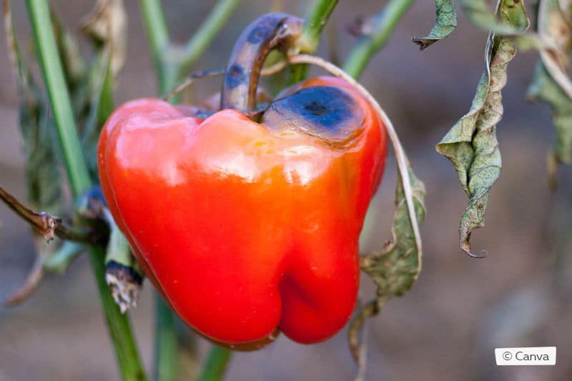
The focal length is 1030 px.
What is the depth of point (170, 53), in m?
0.378
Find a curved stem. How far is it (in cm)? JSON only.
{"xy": [388, 129], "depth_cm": 30.6}
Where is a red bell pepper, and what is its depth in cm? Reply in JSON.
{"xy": [249, 203], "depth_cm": 28.5}
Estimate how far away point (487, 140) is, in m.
0.292
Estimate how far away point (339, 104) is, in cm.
30.3
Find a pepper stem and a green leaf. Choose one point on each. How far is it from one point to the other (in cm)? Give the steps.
Pepper stem: pixel (255, 57), depth ~ 30.8 cm
Green leaf: pixel (392, 259), depth ~ 32.2 cm
Offset across the image ~ 7.4 cm
Depth offset = 32.2 - 30.8 = 1.4 cm
Straight-line distance = sqrt(offset across the image**2 + depth offset**2) = sqrt(7.4**2 + 1.4**2) = 7.5 cm
